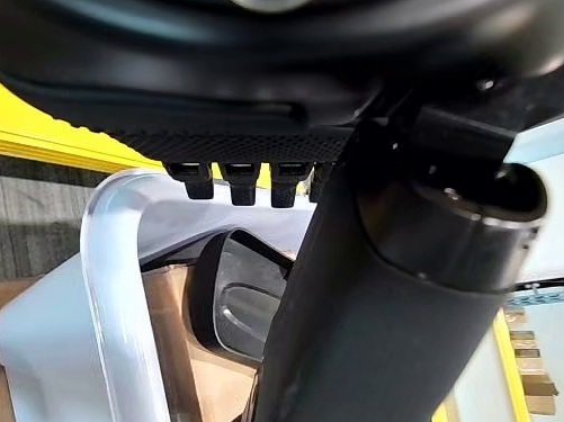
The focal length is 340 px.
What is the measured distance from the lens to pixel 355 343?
0.065 meters

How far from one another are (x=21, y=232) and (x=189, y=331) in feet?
1.312

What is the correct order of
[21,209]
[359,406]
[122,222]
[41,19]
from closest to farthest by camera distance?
[41,19] < [359,406] < [122,222] < [21,209]

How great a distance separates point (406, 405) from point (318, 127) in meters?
0.057

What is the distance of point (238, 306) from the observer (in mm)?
330

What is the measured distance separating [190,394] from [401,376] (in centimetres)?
30.2

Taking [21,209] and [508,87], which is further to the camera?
[21,209]

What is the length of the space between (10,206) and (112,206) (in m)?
0.450

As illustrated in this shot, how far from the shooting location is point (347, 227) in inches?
2.40

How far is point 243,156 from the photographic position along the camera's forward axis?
84 mm

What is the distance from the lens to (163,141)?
0.078 metres

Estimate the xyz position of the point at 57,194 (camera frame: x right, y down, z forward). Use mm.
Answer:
(-398, -30, 595)

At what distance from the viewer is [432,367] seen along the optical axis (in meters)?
0.064

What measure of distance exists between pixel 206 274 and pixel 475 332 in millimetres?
284

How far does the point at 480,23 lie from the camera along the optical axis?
0.163 feet

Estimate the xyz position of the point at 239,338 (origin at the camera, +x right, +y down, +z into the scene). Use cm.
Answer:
(-4.1, 12.4, 32.6)

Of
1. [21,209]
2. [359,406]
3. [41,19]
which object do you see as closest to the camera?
[41,19]

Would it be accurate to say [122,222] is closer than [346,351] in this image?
No

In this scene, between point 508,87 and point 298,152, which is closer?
point 508,87

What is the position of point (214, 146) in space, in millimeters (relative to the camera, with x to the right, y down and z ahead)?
(-16, -15, 79)

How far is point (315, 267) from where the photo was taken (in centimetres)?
6.7

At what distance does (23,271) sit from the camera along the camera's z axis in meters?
0.524

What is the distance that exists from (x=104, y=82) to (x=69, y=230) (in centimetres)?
64.9
